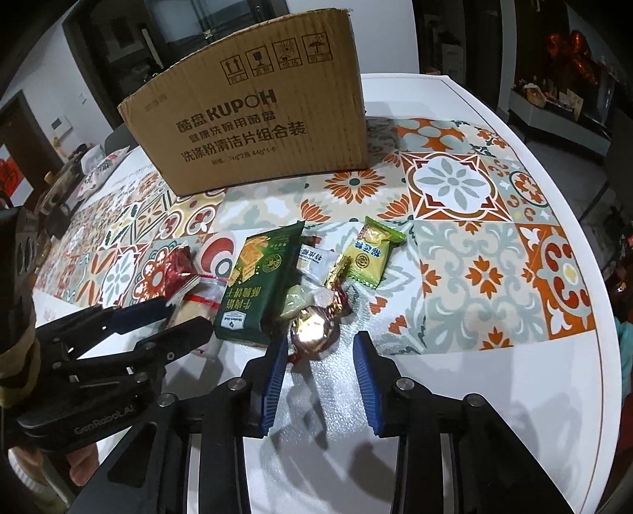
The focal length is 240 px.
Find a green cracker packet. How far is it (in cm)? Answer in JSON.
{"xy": [259, 285], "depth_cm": 14.5}
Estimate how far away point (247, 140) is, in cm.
19.0
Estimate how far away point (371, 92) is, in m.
0.340
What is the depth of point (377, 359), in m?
0.089
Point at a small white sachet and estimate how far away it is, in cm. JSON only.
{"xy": [316, 260], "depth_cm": 15.9}
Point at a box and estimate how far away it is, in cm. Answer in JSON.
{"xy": [257, 115], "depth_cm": 16.6}
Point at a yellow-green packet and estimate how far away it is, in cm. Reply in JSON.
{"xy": [370, 253], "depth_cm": 15.3}
